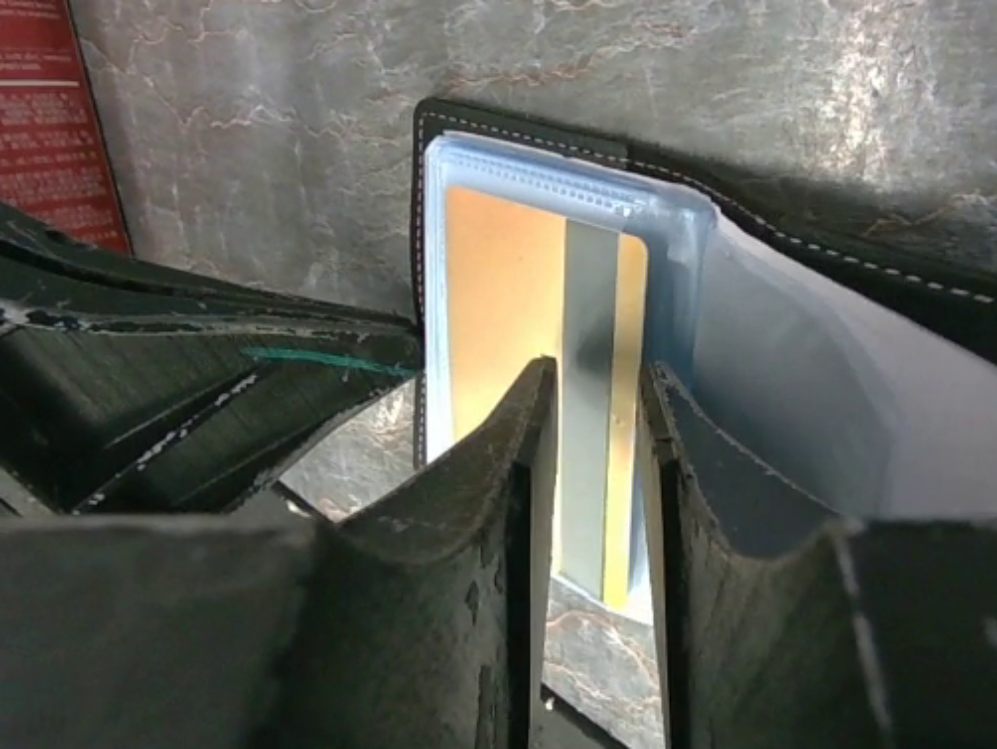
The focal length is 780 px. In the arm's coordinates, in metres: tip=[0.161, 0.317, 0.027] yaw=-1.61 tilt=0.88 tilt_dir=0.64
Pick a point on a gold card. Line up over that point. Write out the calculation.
Gold card: pixel (541, 283)
Spot straight below the gripper: (607, 372)
Offset right in the image ≈ -0.016 m
Offset up in the image ≈ 0.016 m
Image right, in the arm's axes = (cos(yaw), sin(yaw)) = (cos(-1.61), sin(-1.61)) = (-0.039, -0.999)
Image up, in the arm's axes = (-sin(yaw), cos(yaw)) = (0.999, -0.039)
Move = offset right × image right + offset up × image up = -0.016 × (-0.039, -0.999) + 0.016 × (0.999, -0.039) = (0.017, 0.015) m
Target = tip + move = (0.161, 0.317) + (0.017, 0.015) = (0.178, 0.332) m
Distance to move = √(0.017² + 0.015²) = 0.023 m
Lined up already (within 0.02 m)? 0.023 ≥ 0.02, so no
